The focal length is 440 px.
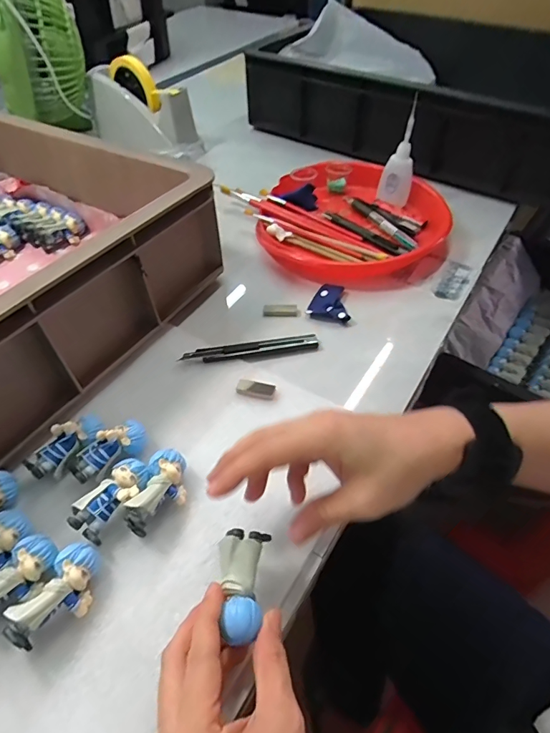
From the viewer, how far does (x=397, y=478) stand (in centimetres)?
24.9

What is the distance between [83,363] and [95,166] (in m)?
0.252

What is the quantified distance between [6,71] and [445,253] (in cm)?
66.9

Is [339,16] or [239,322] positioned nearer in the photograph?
[239,322]

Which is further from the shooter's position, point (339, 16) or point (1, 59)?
point (339, 16)

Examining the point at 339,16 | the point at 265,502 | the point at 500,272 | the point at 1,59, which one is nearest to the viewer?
the point at 265,502

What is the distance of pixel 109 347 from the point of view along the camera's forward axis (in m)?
0.408

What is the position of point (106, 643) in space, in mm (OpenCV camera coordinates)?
(-105, 173, 274)

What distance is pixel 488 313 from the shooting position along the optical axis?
72.0 cm

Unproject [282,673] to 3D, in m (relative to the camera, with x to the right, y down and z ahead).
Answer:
(0.004, 0.164, 0.235)

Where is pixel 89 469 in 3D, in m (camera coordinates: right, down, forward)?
(-0.141, 0.078, 0.332)

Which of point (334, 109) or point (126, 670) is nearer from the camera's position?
point (126, 670)

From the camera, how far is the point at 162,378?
41.8cm

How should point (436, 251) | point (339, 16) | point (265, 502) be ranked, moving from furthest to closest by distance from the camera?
1. point (339, 16)
2. point (436, 251)
3. point (265, 502)

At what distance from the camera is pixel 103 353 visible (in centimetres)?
40.3

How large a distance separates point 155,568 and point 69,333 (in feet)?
0.633

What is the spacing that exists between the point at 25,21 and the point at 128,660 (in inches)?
32.22

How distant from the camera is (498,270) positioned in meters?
0.761

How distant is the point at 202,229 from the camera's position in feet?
1.554

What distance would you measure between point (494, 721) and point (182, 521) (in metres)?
0.515

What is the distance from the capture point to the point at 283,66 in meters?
0.705

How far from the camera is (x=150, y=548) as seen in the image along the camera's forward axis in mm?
313

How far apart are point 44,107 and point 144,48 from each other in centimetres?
39.1
